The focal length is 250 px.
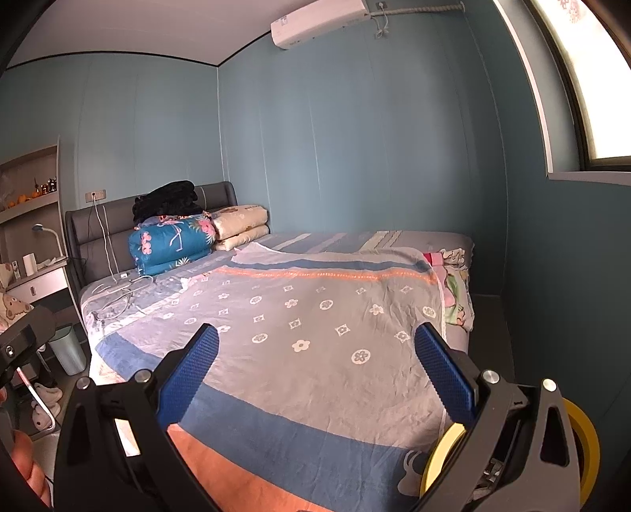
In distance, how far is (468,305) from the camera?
0.641 meters

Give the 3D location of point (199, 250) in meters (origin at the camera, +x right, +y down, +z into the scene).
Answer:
(-0.872, -0.038, 1.691)

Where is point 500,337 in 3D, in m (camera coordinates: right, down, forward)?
(1.019, 0.454, 1.003)

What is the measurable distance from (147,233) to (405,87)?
2043mm

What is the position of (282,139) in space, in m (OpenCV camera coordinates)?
(-0.310, -1.079, 2.056)

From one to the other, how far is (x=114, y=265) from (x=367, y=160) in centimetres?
219.0

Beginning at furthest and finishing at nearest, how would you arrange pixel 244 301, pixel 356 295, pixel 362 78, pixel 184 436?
pixel 362 78, pixel 244 301, pixel 356 295, pixel 184 436

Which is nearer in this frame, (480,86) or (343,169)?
(480,86)

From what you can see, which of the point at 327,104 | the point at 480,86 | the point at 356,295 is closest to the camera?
the point at 356,295

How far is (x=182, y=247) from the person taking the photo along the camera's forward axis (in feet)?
5.024

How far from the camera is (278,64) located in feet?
5.936

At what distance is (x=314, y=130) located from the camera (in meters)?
1.860

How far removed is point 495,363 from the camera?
2.796 ft

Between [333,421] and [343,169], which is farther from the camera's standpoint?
[343,169]

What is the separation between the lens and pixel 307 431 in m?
0.327

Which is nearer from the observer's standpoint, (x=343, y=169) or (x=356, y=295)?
(x=356, y=295)

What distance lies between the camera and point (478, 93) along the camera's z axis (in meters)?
1.086

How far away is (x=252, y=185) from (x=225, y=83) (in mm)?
1398

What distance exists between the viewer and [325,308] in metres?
0.736

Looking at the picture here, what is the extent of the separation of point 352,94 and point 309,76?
47.3 cm

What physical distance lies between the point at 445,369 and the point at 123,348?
35.03 inches

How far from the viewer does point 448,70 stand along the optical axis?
1.134 meters

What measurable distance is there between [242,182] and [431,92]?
203.3cm
